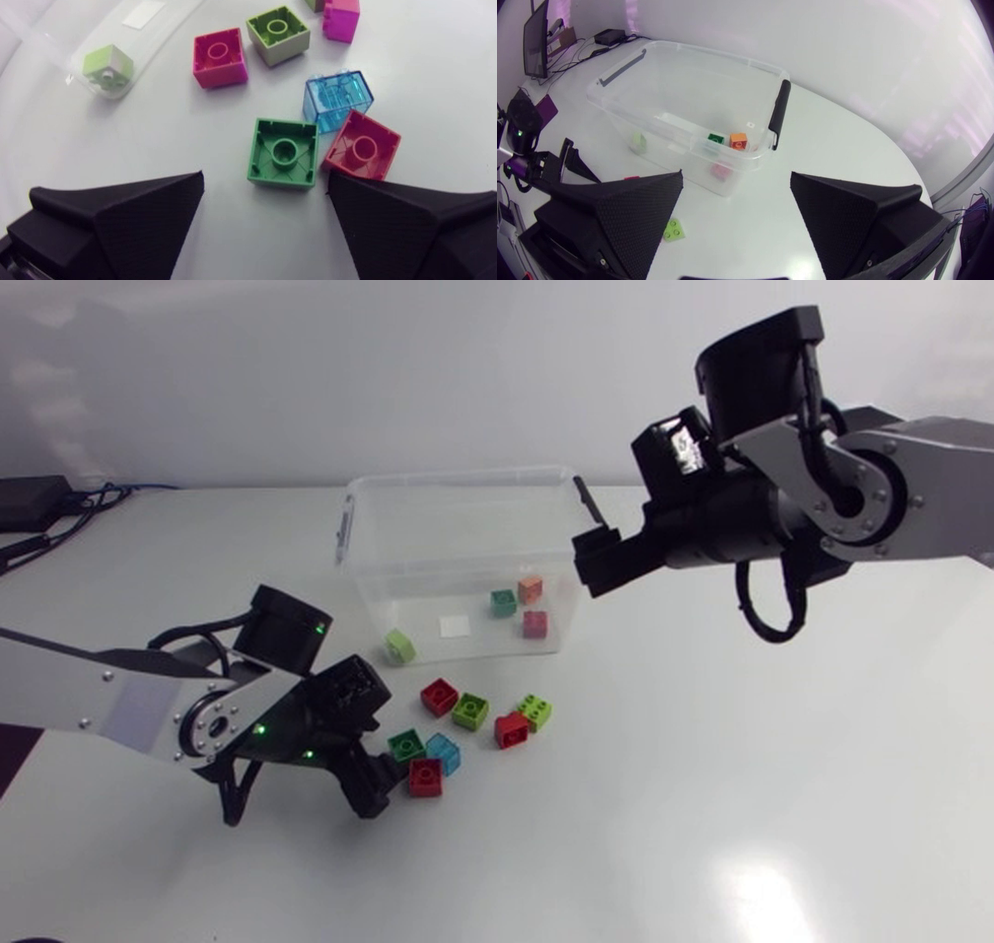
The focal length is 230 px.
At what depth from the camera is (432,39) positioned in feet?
0.451

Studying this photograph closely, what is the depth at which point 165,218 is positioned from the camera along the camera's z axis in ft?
0.248

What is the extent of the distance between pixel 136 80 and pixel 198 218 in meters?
0.118

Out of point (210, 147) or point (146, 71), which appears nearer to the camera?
point (210, 147)

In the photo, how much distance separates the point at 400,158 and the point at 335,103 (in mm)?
58

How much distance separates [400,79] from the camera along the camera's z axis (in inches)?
5.20

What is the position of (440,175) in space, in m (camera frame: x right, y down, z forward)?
(0.121, 0.026, 0.108)

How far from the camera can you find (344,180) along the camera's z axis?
3.62 inches

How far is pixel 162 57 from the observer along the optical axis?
17.0cm

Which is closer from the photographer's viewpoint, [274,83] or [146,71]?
[274,83]

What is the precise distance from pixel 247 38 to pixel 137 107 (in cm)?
9.8

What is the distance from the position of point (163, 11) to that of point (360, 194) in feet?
0.737

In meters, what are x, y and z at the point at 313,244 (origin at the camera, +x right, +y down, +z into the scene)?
(0.034, 0.058, 0.112)

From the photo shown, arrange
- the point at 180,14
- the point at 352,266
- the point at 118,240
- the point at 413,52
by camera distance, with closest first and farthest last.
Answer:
the point at 118,240 < the point at 352,266 < the point at 413,52 < the point at 180,14

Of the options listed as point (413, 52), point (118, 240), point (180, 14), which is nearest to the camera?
point (118, 240)

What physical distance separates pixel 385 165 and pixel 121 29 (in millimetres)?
259

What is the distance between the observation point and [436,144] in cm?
11.4

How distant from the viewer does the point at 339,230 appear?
0.367 feet

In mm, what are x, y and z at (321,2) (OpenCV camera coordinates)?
(57, -108, 151)

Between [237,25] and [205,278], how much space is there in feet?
0.592

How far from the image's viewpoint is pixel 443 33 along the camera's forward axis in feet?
0.451

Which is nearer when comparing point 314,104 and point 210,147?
point 314,104

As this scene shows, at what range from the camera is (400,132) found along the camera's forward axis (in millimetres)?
122
